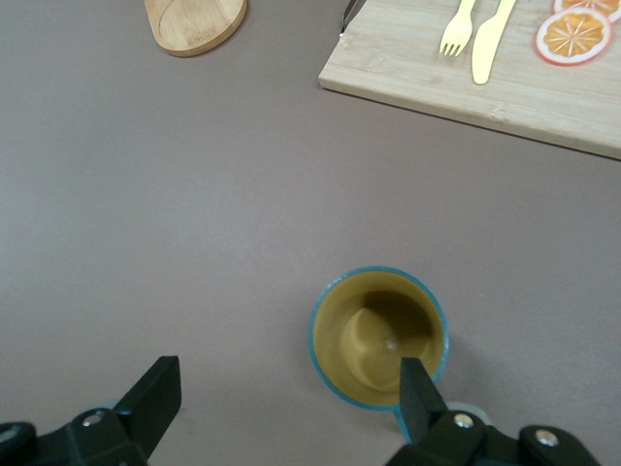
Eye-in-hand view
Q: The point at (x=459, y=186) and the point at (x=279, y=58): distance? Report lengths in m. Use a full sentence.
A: Between the point at (x=459, y=186) and the point at (x=279, y=58), the distance is 0.267 meters.
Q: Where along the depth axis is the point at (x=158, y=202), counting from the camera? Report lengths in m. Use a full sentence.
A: The point at (x=158, y=202) sits 0.423 meters from the camera.
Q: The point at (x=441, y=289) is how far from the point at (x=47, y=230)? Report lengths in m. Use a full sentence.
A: The distance of the point at (x=47, y=230) from the point at (x=441, y=289) is about 0.456 meters.
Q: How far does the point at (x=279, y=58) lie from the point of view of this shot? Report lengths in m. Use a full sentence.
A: From the lens, the point at (x=279, y=58) is about 0.451 meters away.
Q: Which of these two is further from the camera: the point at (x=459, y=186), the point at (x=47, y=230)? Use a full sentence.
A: Looking at the point at (x=459, y=186) and the point at (x=47, y=230), the one further back is the point at (x=47, y=230).
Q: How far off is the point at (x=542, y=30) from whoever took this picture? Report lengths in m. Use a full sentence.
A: Looking through the camera, the point at (x=542, y=30) is about 0.346 meters away.
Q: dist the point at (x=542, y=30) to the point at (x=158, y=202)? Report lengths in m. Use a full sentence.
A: The distance separating the point at (x=542, y=30) and the point at (x=158, y=202) is roughly 0.423 meters.
